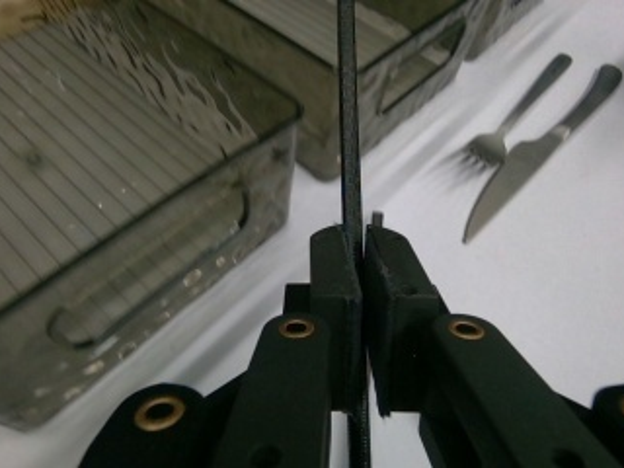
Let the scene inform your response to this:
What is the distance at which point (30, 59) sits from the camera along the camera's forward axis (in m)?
0.279

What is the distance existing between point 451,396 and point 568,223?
0.768ft

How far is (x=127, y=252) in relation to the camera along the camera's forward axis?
14.1 centimetres

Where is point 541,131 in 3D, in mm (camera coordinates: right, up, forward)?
(161, 72, 293)

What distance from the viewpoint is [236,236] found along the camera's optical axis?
7.62 inches

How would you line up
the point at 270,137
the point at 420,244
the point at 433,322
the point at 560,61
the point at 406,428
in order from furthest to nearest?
the point at 560,61 > the point at 420,244 > the point at 406,428 > the point at 270,137 > the point at 433,322

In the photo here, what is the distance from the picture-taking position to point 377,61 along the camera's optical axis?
19.3 centimetres

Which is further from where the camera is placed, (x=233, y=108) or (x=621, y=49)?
(x=621, y=49)

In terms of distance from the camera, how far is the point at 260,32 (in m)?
0.202

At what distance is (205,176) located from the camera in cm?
14.9

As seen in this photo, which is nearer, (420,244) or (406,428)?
(406,428)

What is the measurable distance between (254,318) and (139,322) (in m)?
0.052

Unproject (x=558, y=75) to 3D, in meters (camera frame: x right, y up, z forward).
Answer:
(0.194, 0.125, 0.327)

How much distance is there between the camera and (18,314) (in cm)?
12.0

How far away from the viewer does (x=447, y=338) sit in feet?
0.226

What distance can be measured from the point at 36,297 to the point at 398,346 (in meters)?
0.105

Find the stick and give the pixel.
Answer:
(350, 125)

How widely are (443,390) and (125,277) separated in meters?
0.119
